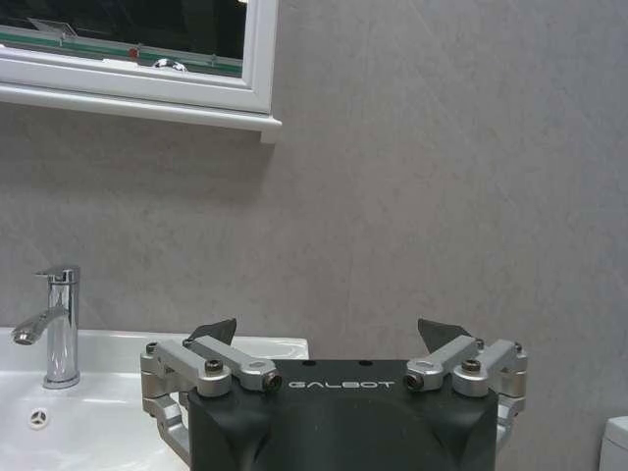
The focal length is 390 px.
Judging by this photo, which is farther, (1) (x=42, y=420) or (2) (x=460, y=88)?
(2) (x=460, y=88)

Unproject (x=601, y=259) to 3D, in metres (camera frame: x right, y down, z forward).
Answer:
(0.643, 0.048, 0.826)

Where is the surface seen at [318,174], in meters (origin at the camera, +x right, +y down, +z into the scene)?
(0.020, -0.122, 0.733)

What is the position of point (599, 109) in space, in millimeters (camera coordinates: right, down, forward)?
(627, -277, 815)

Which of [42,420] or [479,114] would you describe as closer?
[42,420]

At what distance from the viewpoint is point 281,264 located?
2.390 ft

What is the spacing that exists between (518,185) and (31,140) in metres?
0.928

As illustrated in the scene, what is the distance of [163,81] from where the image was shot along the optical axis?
57.5 cm

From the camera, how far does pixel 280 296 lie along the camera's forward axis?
731mm

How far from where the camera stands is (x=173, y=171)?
0.691 m

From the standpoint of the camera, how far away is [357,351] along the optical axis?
76.0cm

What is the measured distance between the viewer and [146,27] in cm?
61.6

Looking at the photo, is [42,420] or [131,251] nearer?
[42,420]

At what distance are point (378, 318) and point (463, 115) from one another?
44.6cm

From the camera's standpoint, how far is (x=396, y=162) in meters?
0.755

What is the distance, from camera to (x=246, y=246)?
0.716 m

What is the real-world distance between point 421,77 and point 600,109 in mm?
411

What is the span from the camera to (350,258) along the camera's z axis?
75.0 centimetres

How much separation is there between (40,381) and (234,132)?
20.63 inches

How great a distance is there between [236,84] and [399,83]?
33.6cm

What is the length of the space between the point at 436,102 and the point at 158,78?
0.518 meters
